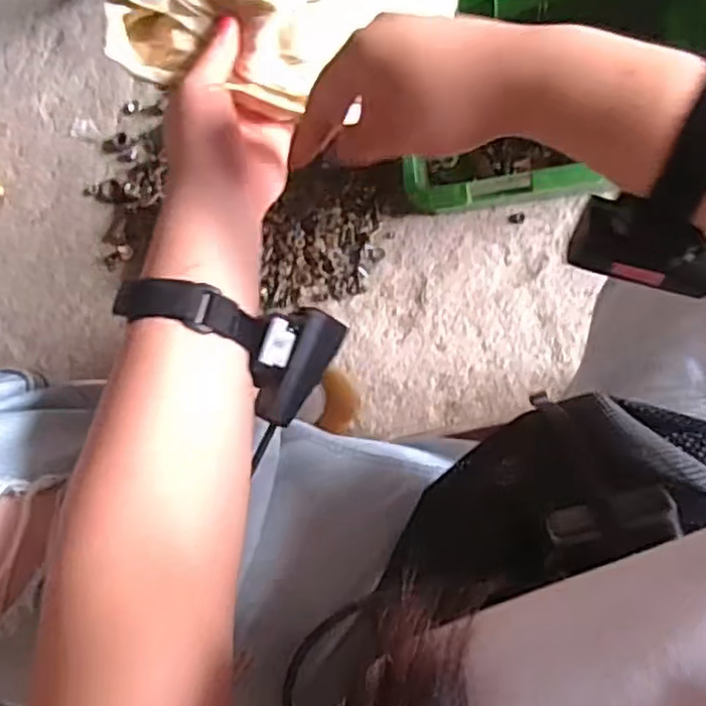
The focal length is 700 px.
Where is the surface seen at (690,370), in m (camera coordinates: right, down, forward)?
(0.206, 0.010, 0.422)

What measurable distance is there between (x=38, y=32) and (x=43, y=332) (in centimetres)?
44.0

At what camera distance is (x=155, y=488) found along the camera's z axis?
33.4 cm

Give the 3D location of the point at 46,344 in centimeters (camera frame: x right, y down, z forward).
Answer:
(-43.8, -1.2, 102.4)

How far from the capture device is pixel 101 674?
0.27 meters

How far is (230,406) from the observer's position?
1.226ft

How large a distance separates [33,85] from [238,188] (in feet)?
2.62

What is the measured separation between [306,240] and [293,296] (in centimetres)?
7.7

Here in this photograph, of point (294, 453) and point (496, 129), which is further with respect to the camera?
point (294, 453)

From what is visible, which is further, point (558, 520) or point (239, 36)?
point (239, 36)

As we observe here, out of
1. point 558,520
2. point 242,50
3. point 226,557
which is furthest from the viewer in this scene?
point 242,50

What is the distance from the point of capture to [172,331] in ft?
1.21

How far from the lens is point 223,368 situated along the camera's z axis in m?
0.38

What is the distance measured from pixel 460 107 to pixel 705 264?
0.450ft

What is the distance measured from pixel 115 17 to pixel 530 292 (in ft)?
1.93

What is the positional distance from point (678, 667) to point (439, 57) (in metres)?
0.25

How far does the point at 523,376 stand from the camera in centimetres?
87.2

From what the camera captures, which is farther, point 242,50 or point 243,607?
point 242,50

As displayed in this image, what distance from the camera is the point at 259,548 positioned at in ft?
1.30

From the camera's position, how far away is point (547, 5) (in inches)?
30.73

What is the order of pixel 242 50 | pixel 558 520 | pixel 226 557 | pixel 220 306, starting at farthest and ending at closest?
pixel 242 50 > pixel 220 306 > pixel 226 557 > pixel 558 520

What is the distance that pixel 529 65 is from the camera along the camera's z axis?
29.5 cm

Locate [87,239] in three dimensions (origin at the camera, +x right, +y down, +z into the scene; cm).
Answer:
(-37.9, -16.3, 101.4)
